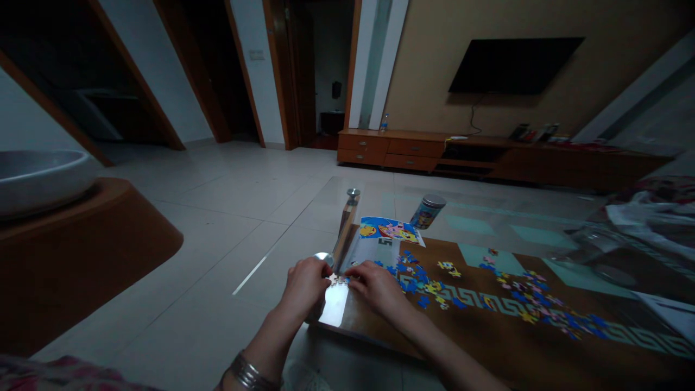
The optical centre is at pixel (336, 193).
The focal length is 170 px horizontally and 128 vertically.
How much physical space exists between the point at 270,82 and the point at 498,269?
251.5 cm

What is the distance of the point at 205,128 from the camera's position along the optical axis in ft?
7.289

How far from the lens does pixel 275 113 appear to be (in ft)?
6.676

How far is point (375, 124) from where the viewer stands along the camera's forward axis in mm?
1822

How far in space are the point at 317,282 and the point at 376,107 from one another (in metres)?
1.989

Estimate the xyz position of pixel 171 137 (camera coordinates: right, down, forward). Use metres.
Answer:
(-1.910, -0.859, 1.967)

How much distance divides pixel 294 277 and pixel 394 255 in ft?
0.767

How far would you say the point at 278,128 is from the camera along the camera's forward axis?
2168mm

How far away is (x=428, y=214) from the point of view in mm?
435

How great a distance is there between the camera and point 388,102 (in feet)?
5.379

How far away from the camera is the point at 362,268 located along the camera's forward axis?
0.309 meters

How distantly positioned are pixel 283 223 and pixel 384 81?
182.6 cm

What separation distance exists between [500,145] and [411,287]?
1740 mm

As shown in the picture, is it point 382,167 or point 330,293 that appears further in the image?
point 382,167

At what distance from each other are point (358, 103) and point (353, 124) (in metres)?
0.243

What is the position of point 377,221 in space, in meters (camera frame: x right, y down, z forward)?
(0.115, 0.104, 0.474)

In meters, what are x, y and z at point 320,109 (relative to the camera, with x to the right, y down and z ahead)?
(-0.250, -1.785, 2.731)

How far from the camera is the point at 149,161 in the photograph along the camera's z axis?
1.665 meters

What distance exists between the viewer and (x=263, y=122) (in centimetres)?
213.3
